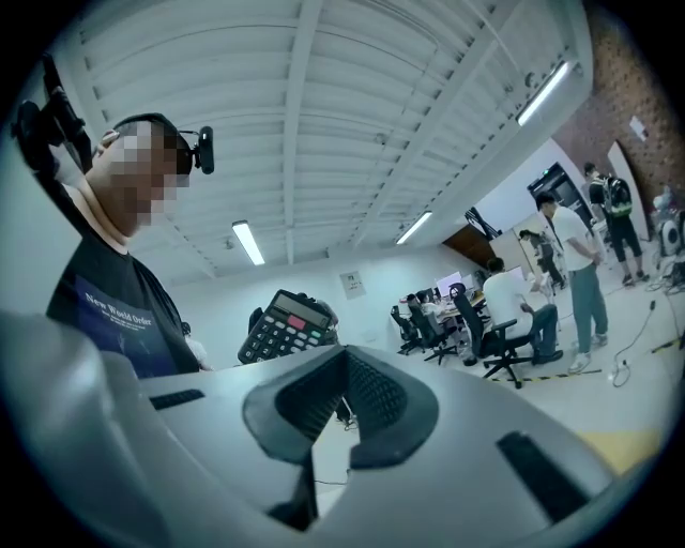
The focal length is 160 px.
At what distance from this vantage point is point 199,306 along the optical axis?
2.630 m

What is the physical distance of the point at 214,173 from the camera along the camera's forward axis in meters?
1.292

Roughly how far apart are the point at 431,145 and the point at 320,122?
153.3 cm

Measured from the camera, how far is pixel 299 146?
4.551 ft

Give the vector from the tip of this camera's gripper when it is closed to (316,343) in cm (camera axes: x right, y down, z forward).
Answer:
(-3.9, 7.2, 15.4)

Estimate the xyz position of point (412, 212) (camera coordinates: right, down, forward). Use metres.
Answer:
(1.545, -1.289, 3.353)

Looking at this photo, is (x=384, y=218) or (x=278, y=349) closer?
(x=278, y=349)

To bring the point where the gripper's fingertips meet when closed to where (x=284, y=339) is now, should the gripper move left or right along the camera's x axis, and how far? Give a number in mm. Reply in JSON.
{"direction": "left", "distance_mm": 89}

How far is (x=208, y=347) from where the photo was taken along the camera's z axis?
2.423 metres

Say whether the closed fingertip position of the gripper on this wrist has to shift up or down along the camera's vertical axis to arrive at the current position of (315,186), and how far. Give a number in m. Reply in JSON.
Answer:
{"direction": "up", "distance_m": 1.157}

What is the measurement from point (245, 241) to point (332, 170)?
1.427 metres

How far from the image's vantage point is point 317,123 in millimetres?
1212

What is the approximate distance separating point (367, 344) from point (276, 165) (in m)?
3.378

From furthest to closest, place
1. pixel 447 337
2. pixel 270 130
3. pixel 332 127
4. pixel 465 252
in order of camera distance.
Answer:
pixel 465 252 → pixel 447 337 → pixel 332 127 → pixel 270 130

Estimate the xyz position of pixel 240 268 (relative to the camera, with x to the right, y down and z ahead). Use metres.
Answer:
(-2.229, -0.042, 3.163)

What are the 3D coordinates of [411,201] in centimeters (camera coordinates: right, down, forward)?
(135.1, -135.7, 294.4)

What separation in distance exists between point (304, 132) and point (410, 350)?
403.3 cm

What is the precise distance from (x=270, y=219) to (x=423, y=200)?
2.930 m

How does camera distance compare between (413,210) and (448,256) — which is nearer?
(413,210)

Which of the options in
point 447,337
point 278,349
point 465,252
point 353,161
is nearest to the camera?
point 278,349

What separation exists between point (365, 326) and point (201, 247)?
3448mm

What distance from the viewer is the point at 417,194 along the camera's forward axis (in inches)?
108.78

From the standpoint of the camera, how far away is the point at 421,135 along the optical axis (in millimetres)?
1458

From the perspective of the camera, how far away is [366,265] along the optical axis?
3883mm

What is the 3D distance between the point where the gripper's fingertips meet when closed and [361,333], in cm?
338.3

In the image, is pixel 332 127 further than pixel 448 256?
No

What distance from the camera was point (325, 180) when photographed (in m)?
1.951
